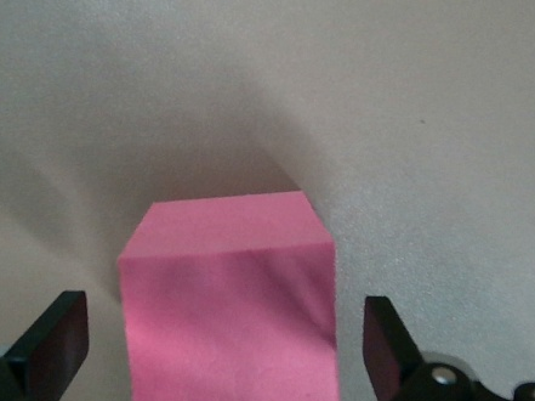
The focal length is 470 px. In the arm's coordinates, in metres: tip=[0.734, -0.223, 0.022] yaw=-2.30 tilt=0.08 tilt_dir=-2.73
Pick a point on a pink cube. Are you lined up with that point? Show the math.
Pink cube: at (228, 311)
Where the gripper would land: (226, 319)
Gap right in the image ≈ 0.001 m
Gap up in the image ≈ 0.020 m
Image right, in the arm's axes = (cos(yaw), sin(yaw)) = (cos(-2.30), sin(-2.30)) = (-0.666, -0.746)
Image up, in the arm's axes = (-sin(yaw), cos(yaw)) = (0.746, -0.666)
Move = gap right × image right + gap up × image up = 0.001 × (-0.666, -0.746) + 0.020 × (0.746, -0.666) = (0.014, -0.014) m
Target = tip + move = (0.734, -0.223) + (0.014, -0.014) = (0.748, -0.237) m
Distance to move = √(0.014² + (-0.014)²) = 0.01980 m
Lined up (within 0.02 m)? 0.01980 < 0.02, so yes
